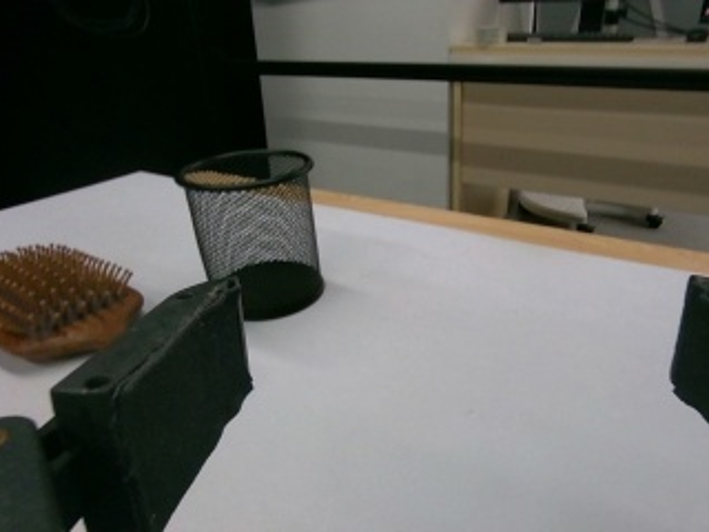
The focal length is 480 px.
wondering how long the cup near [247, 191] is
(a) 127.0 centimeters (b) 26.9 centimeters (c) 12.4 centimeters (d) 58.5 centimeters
(c) 12.4 centimeters
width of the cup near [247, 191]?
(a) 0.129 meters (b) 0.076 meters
(b) 0.076 meters
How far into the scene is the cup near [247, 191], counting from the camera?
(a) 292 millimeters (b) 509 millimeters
(a) 292 millimeters
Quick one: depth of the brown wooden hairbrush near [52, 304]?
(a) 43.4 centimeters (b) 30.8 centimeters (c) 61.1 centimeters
(b) 30.8 centimeters
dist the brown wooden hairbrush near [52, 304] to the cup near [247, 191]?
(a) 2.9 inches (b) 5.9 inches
(b) 5.9 inches
